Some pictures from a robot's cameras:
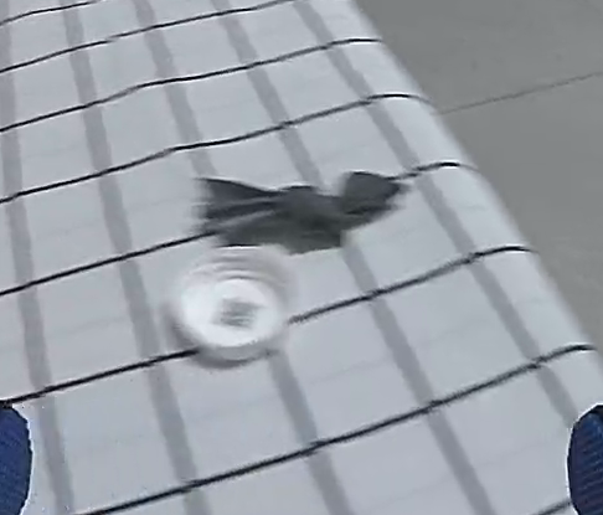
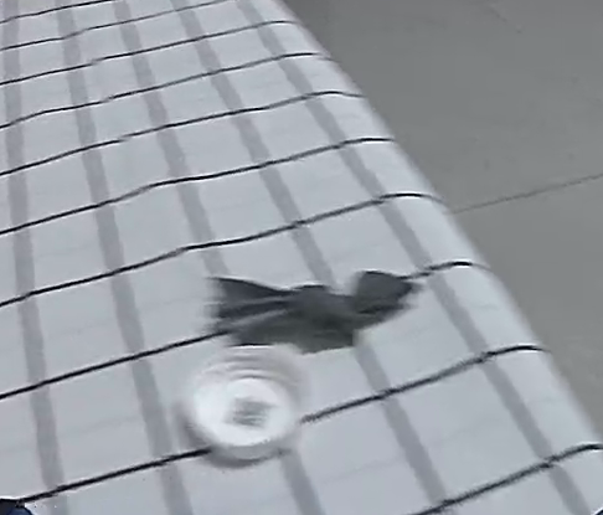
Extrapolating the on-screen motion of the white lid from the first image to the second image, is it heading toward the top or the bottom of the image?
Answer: the bottom
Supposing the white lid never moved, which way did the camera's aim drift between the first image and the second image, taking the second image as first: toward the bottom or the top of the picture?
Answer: the bottom
